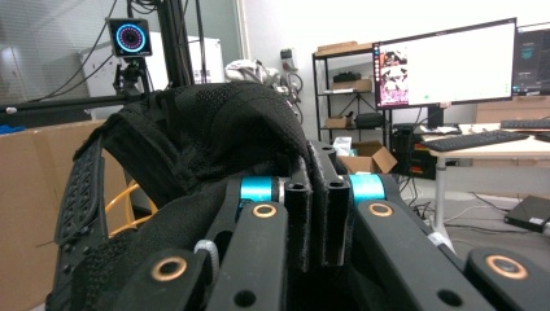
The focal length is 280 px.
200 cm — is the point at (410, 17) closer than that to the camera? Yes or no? no
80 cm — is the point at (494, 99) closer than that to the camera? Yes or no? no
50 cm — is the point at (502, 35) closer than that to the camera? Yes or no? no
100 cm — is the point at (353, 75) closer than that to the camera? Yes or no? no
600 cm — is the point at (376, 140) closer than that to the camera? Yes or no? yes
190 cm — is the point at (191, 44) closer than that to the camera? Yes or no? yes
